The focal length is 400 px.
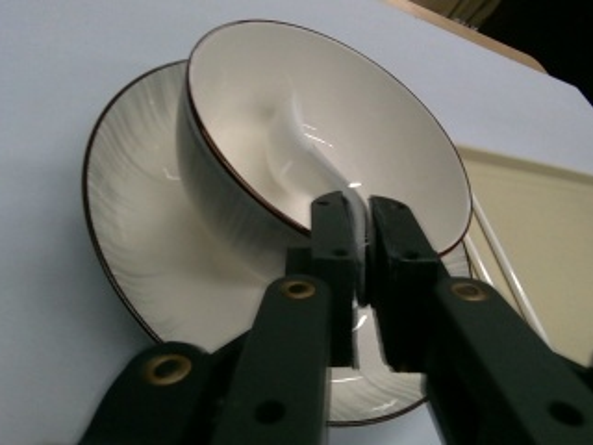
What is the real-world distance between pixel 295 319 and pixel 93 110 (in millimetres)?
172

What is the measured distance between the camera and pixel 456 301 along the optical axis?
6.9 centimetres

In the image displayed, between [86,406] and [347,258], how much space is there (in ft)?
0.34

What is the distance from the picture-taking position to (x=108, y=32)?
22.3cm

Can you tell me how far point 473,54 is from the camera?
501 millimetres

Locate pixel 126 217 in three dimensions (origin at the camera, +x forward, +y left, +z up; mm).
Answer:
(157, 64, 2)

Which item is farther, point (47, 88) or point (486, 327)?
point (47, 88)

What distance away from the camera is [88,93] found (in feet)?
0.64

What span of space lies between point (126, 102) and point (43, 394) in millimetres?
107

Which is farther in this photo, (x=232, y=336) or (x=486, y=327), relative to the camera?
(x=232, y=336)

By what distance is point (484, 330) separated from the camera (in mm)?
61

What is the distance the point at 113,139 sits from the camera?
156 millimetres

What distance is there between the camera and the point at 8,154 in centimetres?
16.2

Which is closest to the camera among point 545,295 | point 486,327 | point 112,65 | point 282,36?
point 486,327

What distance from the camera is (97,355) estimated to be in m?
0.14

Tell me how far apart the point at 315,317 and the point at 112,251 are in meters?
0.09

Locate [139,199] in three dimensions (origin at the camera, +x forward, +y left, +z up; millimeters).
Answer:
(166, 63, 9)

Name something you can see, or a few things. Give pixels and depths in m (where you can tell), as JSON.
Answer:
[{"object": "bowl", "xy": [230, 186], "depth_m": 0.100}, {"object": "spoon", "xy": [308, 156]}]
